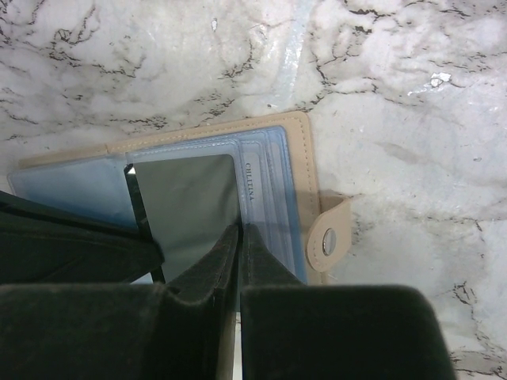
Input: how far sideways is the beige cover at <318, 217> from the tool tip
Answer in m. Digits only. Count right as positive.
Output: 0.033
